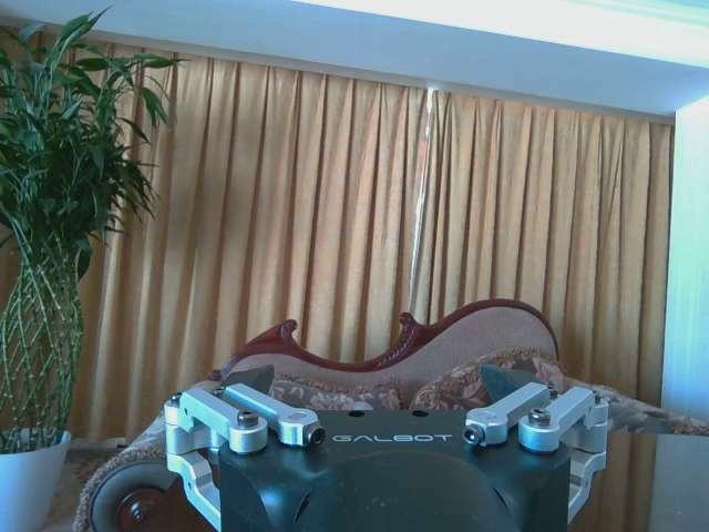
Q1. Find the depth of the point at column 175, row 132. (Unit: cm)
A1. 255.0 cm

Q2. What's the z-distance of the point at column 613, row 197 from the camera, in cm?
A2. 293.1 cm

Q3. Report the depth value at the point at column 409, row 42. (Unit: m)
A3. 2.091 m

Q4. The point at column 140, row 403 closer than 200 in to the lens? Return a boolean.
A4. true

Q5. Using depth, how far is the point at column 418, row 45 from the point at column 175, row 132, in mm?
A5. 1455 mm

